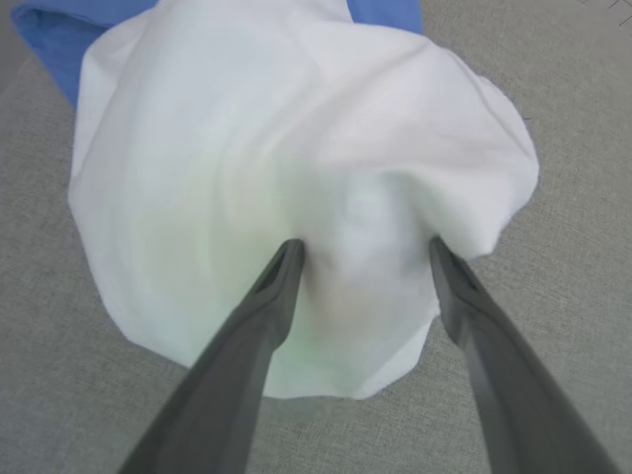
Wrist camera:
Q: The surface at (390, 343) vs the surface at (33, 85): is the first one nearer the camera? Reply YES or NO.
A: YES
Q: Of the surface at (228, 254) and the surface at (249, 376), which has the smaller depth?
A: the surface at (249, 376)
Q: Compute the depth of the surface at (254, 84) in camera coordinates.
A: 116 mm
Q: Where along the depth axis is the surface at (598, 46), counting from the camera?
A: 208 mm
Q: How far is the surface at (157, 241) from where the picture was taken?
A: 118 mm
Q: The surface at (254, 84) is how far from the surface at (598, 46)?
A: 271 mm
